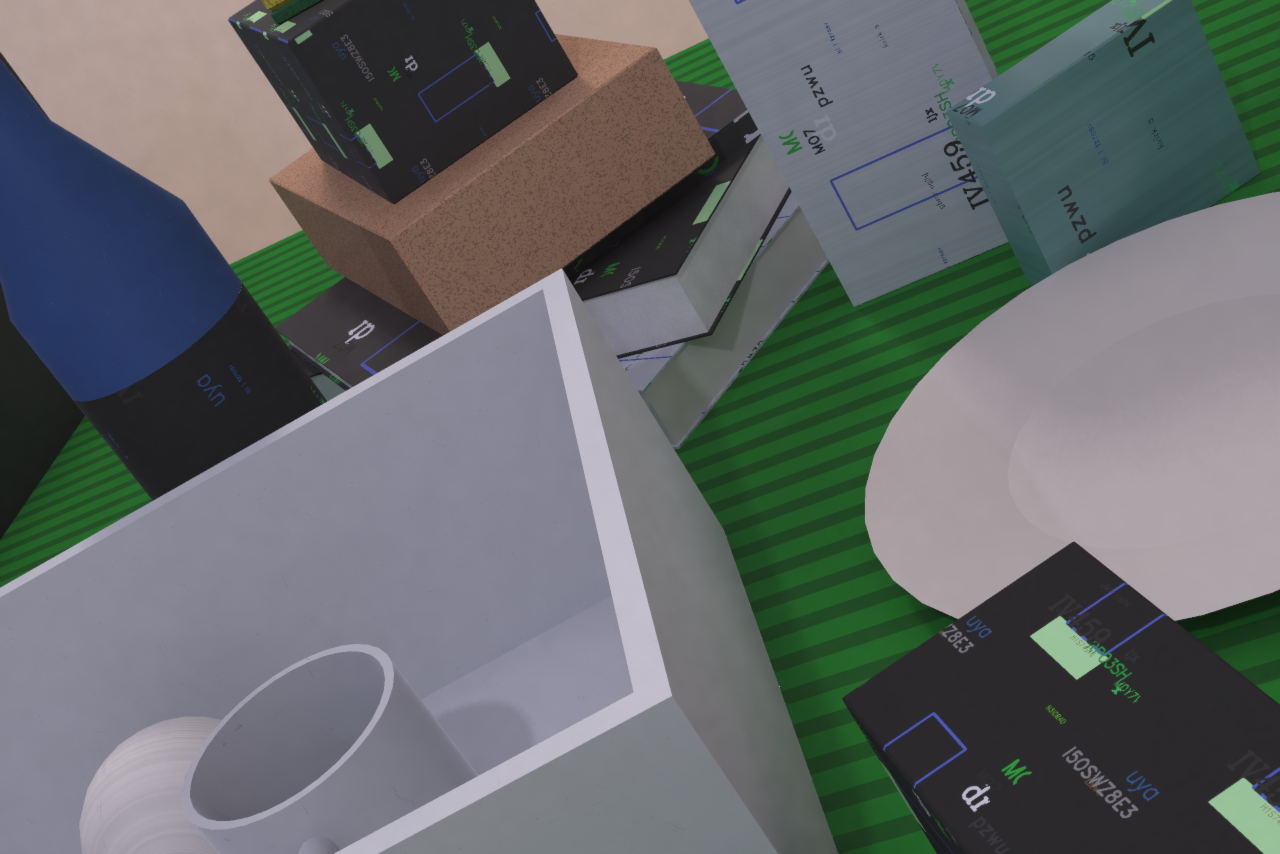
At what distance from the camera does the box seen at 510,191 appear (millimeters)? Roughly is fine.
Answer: Around 740 millimetres.
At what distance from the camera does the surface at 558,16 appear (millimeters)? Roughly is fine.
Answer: Around 3031 millimetres.
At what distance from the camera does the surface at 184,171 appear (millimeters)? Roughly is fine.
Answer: Around 3260 millimetres.
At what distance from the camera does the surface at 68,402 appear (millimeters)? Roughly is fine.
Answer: Around 1176 millimetres.
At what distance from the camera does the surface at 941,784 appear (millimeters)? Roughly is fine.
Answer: Around 399 millimetres.
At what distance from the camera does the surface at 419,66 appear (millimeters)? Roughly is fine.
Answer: Around 744 millimetres.
